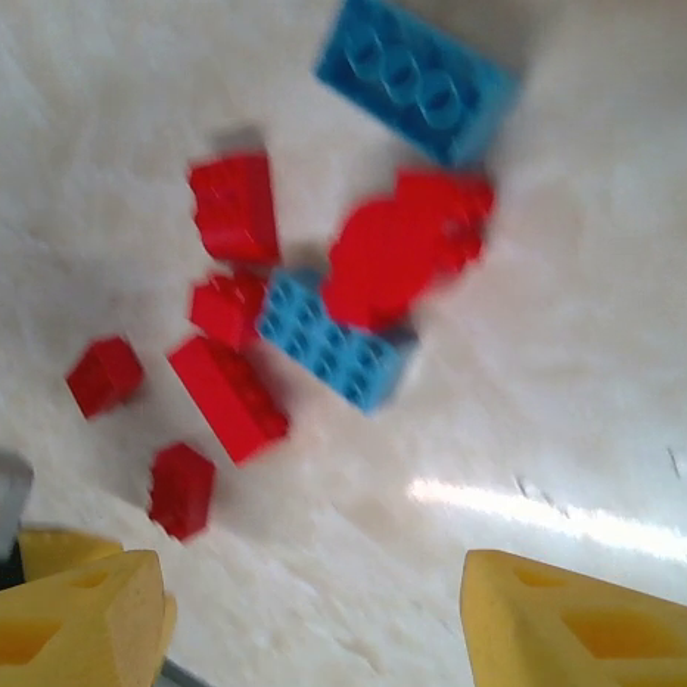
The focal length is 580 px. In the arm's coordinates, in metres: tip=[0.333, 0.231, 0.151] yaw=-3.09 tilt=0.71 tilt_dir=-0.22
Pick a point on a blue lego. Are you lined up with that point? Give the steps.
Blue lego: pixel (431, 87)
Spot straight below the gripper: (569, 377)
Error right in the picture ≈ -0.044 m
Error up in the picture ≈ 0.093 m
Picture right, in the arm's axes = (cos(yaw), sin(yaw)) = (cos(-3.09), sin(-3.09)) = (-0.999, -0.052)
Picture up, in the arm's axes = (-sin(yaw), cos(yaw)) = (0.052, -0.999)
Move = error right × picture right + error up × picture up = -0.044 × (-0.999, -0.052) + 0.093 × (0.052, -0.999) = (0.049, -0.091) m
Goal = tip + move = (0.333, 0.231) + (0.049, -0.091) = (0.382, 0.140) m
Length of the move = √(0.049² + (-0.091)²) = 0.103 m
Lined up (within 0.02 m)? 0.103 ≥ 0.02, so no
